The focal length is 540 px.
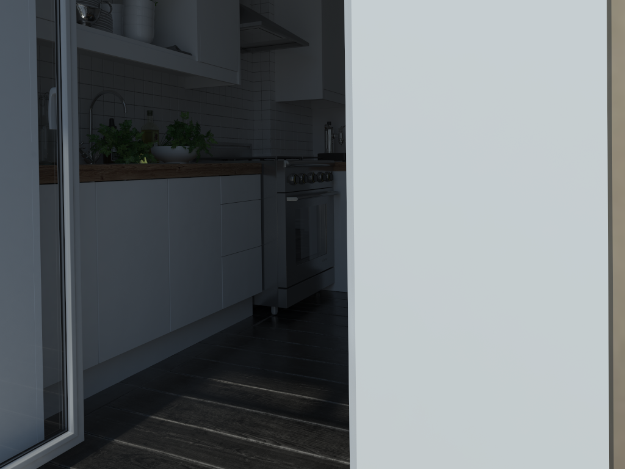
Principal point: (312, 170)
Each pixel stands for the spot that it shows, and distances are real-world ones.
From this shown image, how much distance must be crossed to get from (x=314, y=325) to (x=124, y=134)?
1410 millimetres

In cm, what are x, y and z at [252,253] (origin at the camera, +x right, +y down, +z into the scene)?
(-33, 46, 298)

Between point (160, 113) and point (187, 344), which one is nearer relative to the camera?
point (187, 344)

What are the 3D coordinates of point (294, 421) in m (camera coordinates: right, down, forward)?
(-0.06, 0.85, 1.82)

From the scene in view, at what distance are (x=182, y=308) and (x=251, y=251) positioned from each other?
628 millimetres

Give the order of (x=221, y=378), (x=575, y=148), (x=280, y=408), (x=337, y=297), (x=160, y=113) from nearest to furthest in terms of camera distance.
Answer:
(x=575, y=148)
(x=280, y=408)
(x=221, y=378)
(x=160, y=113)
(x=337, y=297)

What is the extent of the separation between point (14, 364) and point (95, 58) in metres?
9.50

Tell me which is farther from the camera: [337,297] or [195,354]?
[337,297]

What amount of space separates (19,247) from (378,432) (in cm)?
1165

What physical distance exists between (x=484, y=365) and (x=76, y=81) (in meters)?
1.51

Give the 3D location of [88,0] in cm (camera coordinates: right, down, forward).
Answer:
(-94, -72, 227)

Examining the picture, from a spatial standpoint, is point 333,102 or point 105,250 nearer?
point 105,250

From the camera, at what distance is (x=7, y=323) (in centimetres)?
1018

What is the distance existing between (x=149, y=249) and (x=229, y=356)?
0.63m

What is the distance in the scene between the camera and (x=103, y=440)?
1.71m

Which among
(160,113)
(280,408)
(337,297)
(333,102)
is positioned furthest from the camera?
(333,102)

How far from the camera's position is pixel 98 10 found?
2.17 meters

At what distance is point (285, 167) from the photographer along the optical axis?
9.90 feet

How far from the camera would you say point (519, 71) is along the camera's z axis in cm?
39

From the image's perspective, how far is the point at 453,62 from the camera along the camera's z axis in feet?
1.36

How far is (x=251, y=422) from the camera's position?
5.95ft

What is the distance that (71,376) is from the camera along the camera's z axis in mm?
1568

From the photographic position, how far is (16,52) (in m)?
10.9
